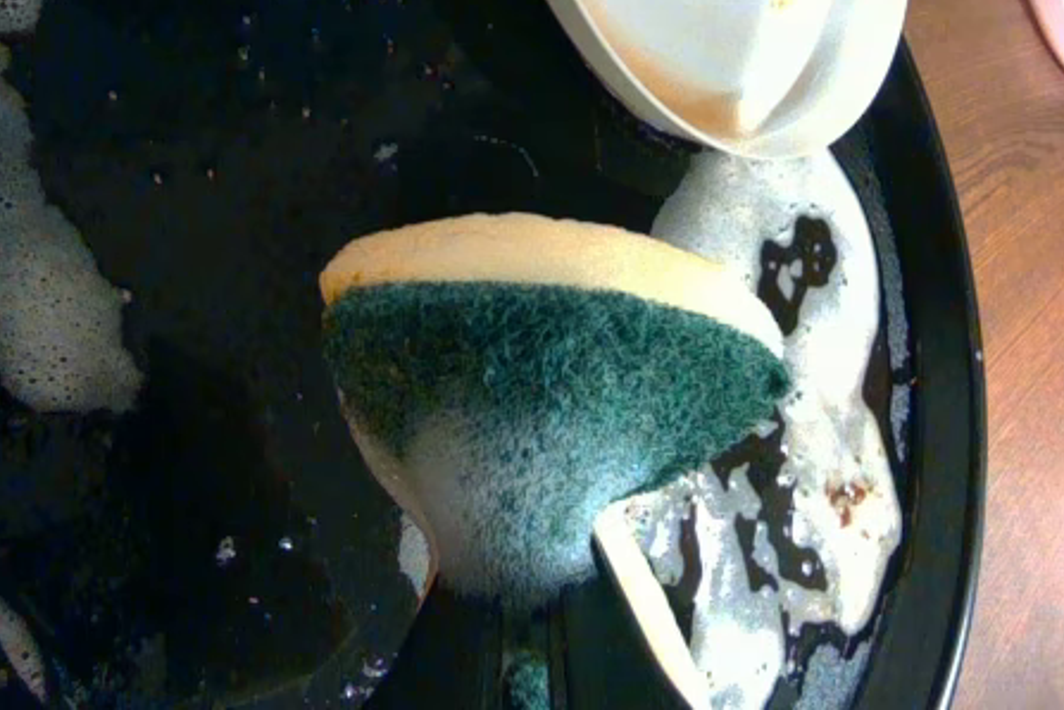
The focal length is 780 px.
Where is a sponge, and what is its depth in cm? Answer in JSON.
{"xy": [555, 351], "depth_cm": 7.8}
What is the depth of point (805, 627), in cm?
24.3
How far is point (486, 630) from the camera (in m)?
0.07
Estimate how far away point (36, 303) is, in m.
0.13
